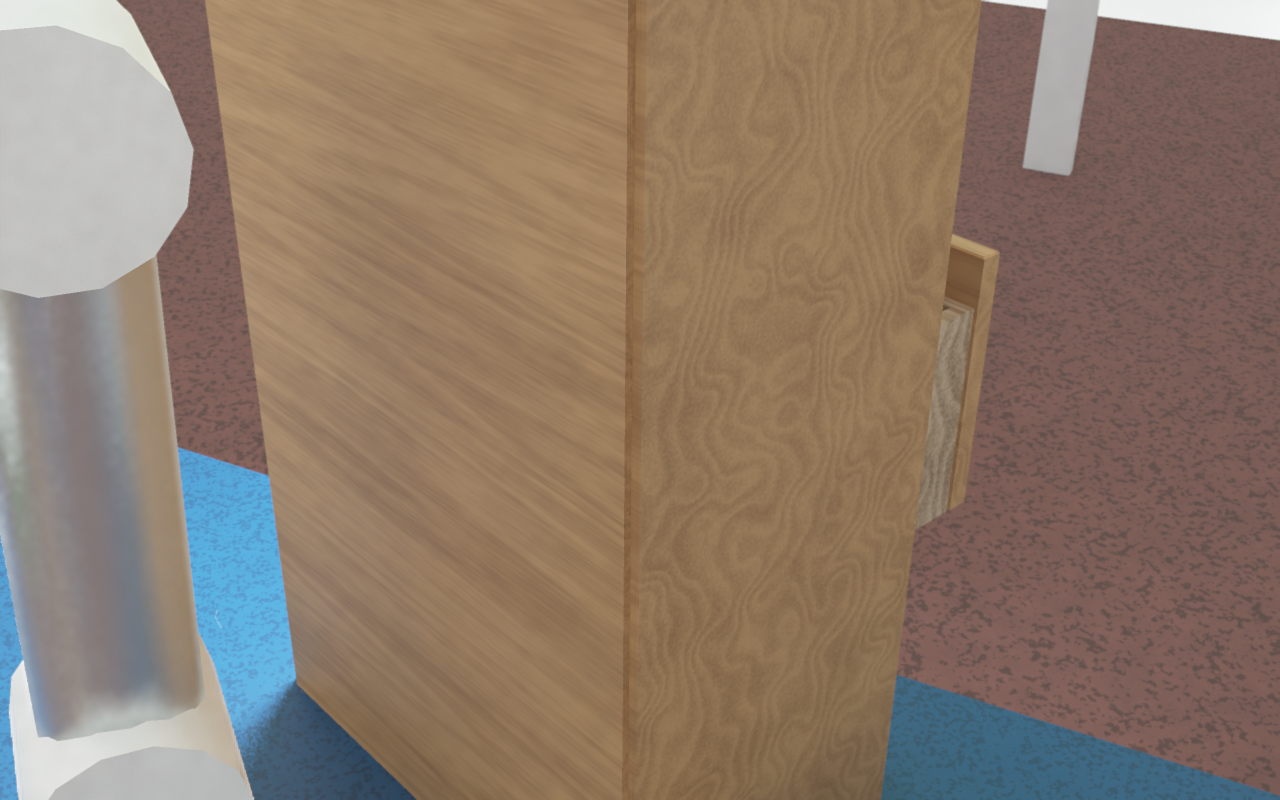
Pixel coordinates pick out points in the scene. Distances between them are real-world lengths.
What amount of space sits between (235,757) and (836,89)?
0.38 m

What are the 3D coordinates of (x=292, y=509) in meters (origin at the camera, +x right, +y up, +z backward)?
(-0.190, -0.060, -0.816)

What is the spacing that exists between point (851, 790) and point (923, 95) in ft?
1.24

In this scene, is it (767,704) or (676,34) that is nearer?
(676,34)

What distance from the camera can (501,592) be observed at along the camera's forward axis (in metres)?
0.67

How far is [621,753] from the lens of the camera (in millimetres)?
633

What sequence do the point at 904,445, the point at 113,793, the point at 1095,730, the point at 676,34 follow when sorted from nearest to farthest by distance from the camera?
the point at 676,34 → the point at 113,793 → the point at 904,445 → the point at 1095,730

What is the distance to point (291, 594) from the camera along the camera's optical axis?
85.8cm

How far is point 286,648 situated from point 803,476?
1.411 ft

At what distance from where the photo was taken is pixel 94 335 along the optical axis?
54.5 centimetres

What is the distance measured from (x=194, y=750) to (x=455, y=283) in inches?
8.95

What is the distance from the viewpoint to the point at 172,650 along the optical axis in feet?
2.07

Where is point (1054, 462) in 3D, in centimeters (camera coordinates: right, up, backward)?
(68.9, -10.4, -247.5)

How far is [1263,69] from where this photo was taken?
436.5 cm

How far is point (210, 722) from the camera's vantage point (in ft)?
2.16

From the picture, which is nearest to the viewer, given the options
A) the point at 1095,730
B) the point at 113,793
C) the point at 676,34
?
the point at 676,34

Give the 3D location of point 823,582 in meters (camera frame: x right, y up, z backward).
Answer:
(0.084, -0.083, -0.680)

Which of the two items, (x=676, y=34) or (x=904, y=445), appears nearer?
(x=676, y=34)

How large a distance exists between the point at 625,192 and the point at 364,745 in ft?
1.52

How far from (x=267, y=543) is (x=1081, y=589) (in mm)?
1471

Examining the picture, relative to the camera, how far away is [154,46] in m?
4.43

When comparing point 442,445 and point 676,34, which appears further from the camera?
point 442,445

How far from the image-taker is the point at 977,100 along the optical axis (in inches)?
161.02
